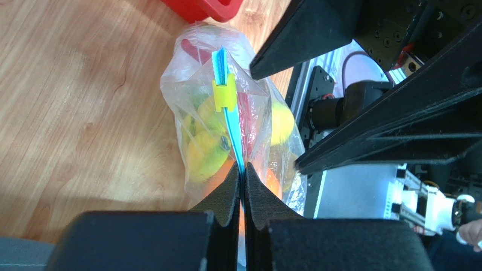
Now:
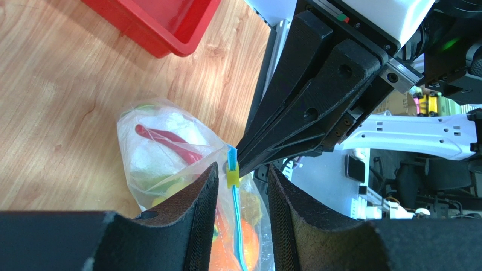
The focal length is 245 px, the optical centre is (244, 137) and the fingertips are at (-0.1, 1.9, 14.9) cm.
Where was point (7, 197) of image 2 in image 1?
[42, 179]
